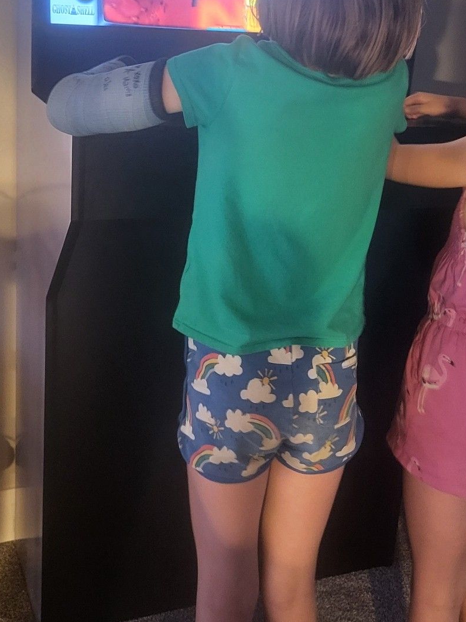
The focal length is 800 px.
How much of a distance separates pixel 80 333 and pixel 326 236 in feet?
1.90

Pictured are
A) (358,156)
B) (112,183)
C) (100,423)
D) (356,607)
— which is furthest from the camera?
(356,607)

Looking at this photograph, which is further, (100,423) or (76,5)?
(100,423)

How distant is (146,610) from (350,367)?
0.90m

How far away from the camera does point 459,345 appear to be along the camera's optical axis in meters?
1.30

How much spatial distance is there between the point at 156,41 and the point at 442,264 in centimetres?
63

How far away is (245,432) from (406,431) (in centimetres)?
35

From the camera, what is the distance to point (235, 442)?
1.15m

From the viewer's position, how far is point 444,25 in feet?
6.64

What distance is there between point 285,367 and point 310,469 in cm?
17

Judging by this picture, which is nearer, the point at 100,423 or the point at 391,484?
the point at 100,423

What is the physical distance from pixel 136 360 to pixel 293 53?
74 centimetres

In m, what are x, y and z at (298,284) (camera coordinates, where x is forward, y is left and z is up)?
(1.10, -0.09, 0.04)

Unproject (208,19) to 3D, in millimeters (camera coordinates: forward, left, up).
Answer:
(1437, 45, 536)

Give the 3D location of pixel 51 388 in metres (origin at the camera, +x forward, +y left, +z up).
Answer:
(1.49, 0.33, -0.14)

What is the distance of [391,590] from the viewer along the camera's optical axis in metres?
1.98

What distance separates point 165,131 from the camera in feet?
3.99

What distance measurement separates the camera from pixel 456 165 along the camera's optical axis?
1.20 metres

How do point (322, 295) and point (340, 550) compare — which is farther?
point (340, 550)

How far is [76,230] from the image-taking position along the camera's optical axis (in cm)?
133

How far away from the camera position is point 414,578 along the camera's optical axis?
141 cm

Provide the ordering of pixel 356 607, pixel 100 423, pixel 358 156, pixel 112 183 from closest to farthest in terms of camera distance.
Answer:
pixel 358 156 < pixel 112 183 < pixel 100 423 < pixel 356 607

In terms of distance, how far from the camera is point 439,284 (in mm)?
1328
